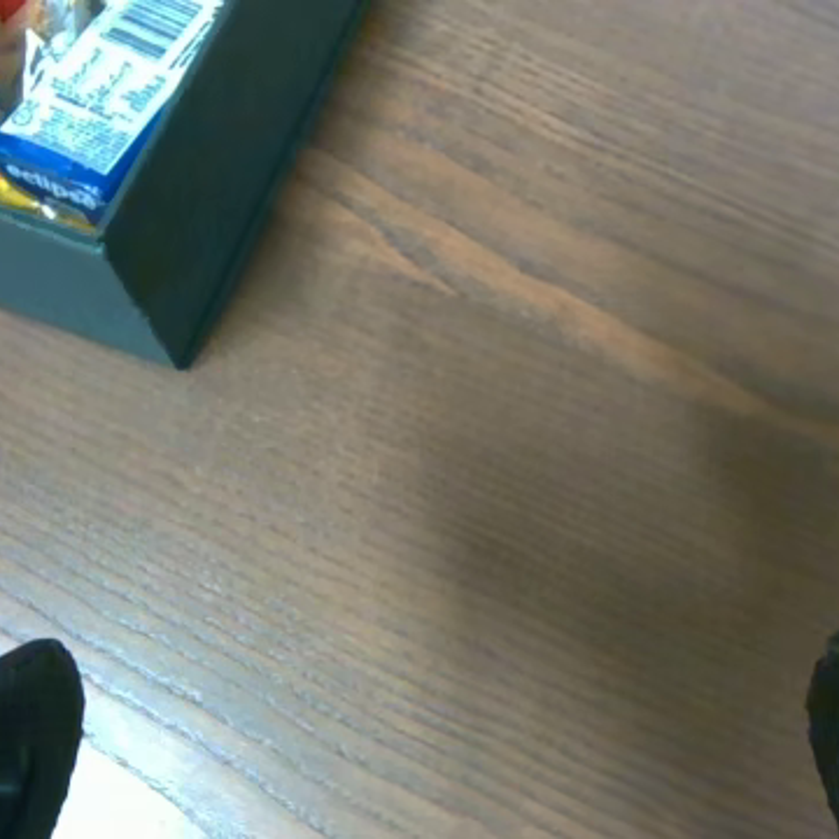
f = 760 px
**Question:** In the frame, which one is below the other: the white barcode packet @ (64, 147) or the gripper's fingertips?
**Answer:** The gripper's fingertips.

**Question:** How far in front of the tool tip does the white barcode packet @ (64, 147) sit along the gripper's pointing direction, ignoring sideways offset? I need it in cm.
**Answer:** 12.8 cm.

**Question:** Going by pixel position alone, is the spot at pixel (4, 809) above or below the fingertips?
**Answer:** Below.

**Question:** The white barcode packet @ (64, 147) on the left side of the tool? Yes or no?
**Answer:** yes

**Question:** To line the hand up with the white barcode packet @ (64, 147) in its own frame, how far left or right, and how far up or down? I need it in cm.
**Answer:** Left: 9.5 cm, up: 5.4 cm.

